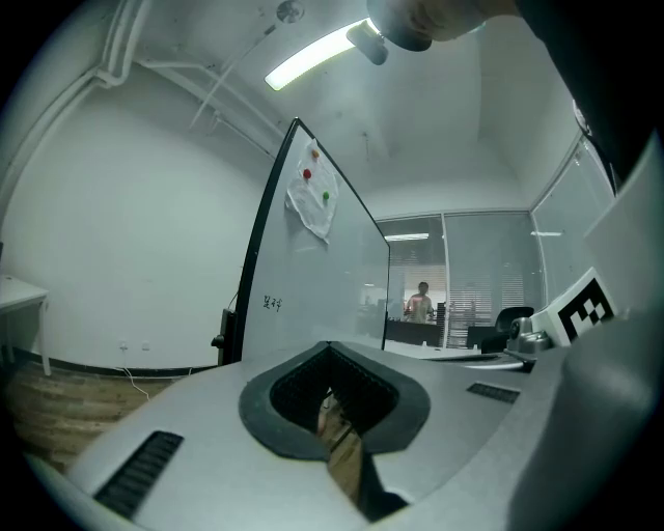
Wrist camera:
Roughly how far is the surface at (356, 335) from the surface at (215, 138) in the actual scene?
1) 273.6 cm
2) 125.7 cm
1
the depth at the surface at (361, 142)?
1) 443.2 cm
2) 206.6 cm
2
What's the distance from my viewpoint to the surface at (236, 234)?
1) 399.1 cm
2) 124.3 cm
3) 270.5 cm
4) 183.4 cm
4
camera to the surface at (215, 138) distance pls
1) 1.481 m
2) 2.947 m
1
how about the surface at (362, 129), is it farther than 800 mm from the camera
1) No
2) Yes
2
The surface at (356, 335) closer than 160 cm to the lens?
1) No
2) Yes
2
